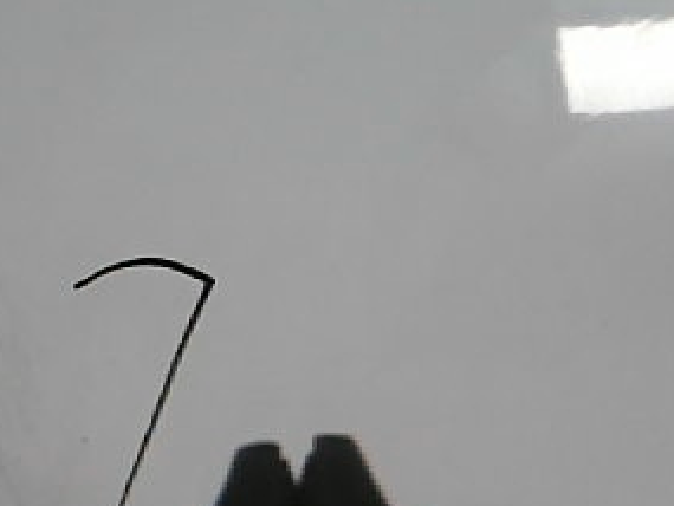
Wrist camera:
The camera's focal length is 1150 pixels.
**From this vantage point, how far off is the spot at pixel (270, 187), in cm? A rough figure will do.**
39 cm

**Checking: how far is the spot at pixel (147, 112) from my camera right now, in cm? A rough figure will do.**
42 cm

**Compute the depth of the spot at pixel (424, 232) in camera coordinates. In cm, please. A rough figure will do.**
37 cm

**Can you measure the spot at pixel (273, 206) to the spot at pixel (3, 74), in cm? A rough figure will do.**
14 cm

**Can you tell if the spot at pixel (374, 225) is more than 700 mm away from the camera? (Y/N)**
N

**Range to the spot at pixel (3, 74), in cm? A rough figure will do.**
45 cm

